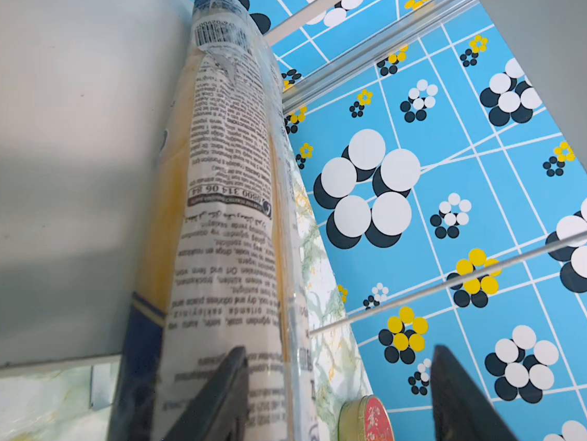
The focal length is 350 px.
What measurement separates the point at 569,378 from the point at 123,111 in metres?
0.698

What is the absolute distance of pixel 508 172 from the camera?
56.1 centimetres

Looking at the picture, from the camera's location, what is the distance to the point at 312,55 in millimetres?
632

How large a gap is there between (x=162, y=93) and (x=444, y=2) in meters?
0.605

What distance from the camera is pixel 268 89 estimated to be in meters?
0.188

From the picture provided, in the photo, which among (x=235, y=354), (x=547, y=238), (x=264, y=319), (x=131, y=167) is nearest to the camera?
(x=235, y=354)

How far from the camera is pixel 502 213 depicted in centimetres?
57.0

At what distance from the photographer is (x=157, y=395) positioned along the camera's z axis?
10.3 cm

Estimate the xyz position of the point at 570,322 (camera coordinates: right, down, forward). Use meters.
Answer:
(0.445, 0.153, 0.534)

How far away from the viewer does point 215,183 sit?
130 mm

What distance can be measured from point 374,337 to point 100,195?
2.096ft

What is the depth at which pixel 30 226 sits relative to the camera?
0.354ft

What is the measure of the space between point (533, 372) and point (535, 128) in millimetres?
378

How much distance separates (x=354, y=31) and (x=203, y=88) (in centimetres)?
54.5

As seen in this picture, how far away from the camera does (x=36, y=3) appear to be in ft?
0.423

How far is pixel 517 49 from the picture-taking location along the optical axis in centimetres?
16.0

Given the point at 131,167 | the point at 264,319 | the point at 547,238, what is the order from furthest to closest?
the point at 547,238, the point at 131,167, the point at 264,319

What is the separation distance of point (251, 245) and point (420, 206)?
1.872 ft

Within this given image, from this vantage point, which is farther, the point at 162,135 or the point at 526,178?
the point at 526,178

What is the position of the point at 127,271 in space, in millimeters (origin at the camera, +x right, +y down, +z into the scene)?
(-54, 14, 128)

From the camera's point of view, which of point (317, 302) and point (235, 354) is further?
point (317, 302)

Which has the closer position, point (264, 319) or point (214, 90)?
point (264, 319)

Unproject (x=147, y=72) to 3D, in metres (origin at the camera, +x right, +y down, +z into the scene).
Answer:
(-0.068, -0.066, 0.166)
